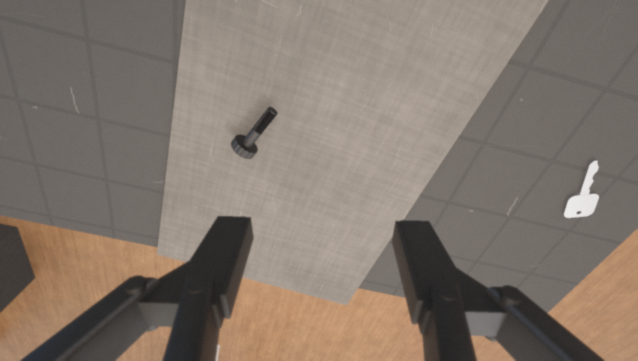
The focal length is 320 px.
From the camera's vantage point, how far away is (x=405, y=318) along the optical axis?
1.346m

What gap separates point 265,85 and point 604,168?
0.263m

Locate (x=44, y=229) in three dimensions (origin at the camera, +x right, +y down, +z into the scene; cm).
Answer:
(-100.0, 17.9, 115.4)

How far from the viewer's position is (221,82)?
217 millimetres

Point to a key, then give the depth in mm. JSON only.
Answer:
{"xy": [584, 197], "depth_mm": 254}

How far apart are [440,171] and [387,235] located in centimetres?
7.5

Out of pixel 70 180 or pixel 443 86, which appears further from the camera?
pixel 70 180

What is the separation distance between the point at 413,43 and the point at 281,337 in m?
1.514

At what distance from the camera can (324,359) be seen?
5.064 ft

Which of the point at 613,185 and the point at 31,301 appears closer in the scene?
the point at 613,185

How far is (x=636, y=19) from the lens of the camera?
0.189 meters

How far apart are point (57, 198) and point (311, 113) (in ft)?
0.796

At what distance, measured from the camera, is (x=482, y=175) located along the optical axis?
0.824 ft

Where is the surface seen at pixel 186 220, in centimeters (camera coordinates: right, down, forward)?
(-12.0, 3.6, 28.6)

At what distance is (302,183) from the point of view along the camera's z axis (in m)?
0.259

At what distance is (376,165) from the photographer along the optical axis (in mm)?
247

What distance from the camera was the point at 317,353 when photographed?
4.978 feet

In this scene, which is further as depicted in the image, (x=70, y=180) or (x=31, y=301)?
(x=31, y=301)

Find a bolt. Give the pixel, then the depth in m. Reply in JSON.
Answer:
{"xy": [247, 142], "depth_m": 0.226}
